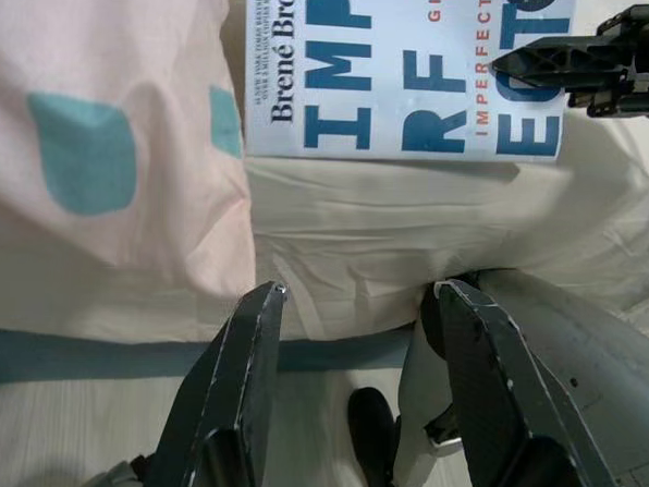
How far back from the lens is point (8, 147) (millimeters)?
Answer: 155 millimeters
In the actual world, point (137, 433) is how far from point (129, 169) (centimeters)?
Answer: 49.0 centimeters
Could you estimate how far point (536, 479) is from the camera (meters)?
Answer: 0.069 meters
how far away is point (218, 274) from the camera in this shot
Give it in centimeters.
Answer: 18.6 centimeters
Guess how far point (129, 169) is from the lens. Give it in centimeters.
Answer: 16.8 centimeters
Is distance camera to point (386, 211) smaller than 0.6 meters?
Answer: Yes
